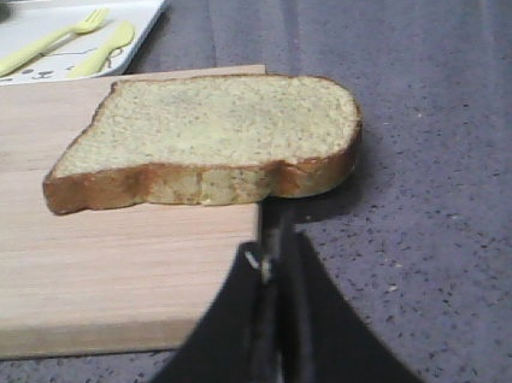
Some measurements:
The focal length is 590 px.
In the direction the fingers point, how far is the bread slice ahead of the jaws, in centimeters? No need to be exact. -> 16
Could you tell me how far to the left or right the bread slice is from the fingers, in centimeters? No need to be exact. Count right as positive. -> -2
